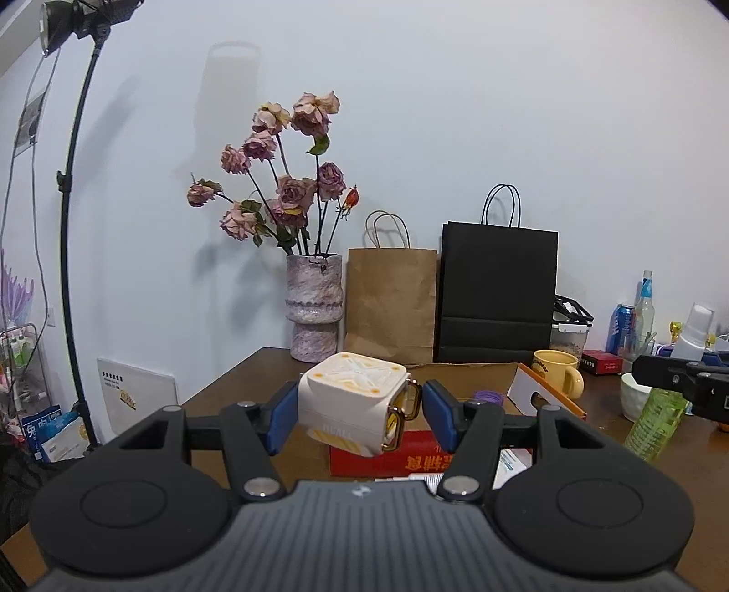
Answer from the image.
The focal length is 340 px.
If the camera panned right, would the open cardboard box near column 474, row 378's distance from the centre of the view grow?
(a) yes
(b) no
b
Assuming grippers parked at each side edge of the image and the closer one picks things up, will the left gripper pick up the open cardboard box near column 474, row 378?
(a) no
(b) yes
a
